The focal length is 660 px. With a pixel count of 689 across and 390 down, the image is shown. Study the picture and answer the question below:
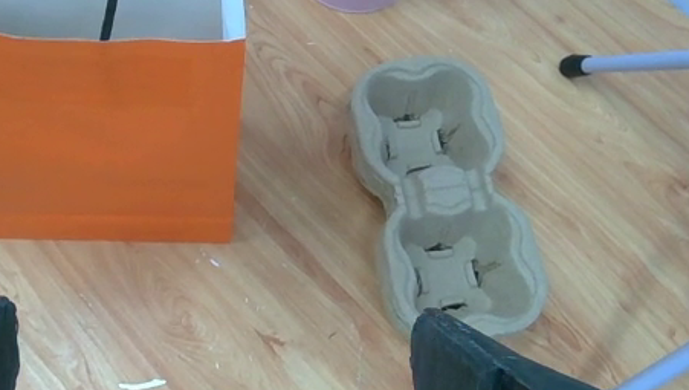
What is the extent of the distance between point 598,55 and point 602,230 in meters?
0.170

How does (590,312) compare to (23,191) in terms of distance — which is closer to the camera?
(23,191)

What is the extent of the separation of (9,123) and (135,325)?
0.212 metres

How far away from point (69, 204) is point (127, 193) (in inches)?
1.90

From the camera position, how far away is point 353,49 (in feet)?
1.972

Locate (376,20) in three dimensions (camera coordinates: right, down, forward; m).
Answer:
(0.026, -0.157, 0.617)

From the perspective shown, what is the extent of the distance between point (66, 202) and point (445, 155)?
290mm

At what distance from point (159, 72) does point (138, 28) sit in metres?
0.139

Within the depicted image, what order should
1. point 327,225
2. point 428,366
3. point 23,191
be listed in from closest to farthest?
point 428,366 < point 23,191 < point 327,225

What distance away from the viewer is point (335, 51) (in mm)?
597

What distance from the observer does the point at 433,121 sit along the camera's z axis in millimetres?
544

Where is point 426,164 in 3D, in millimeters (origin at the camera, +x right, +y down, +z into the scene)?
(62, -23, 530)

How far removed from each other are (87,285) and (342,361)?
0.665 ft

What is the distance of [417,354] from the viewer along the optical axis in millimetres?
144

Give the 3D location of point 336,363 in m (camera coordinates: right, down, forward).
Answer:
(-0.007, 0.126, 0.491)

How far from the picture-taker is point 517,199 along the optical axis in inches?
22.55

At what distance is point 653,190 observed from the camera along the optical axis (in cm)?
60.1

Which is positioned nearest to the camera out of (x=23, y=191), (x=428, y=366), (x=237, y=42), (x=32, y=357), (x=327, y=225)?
(x=428, y=366)

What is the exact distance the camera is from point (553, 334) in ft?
1.752

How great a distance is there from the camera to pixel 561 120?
24.07 inches

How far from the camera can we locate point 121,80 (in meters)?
0.280

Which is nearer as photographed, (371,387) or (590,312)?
(371,387)

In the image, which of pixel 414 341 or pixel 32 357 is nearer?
pixel 414 341
